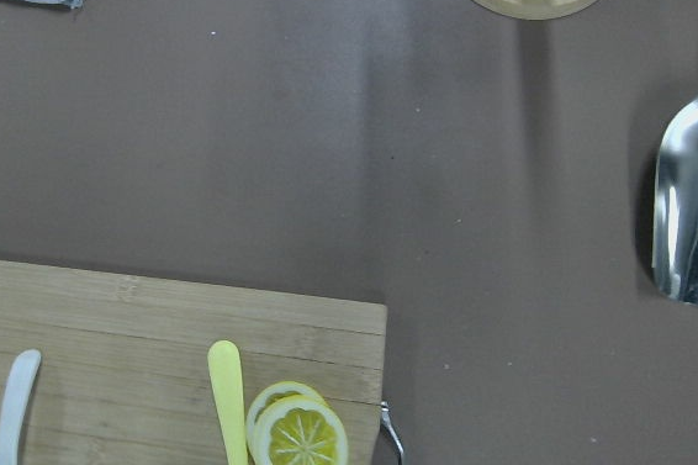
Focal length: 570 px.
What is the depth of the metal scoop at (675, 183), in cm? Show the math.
Physical size ≈ 12.5 cm
Edge pixels: (675, 116), (675, 299)
Size in the image = 299 - 116 = 183 px
Depth = focal length · physical size / size in the image = 570 · 12.5 / 183 = 38.9 cm
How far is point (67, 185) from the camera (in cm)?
45.4
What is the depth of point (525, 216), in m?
0.418
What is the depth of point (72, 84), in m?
0.478
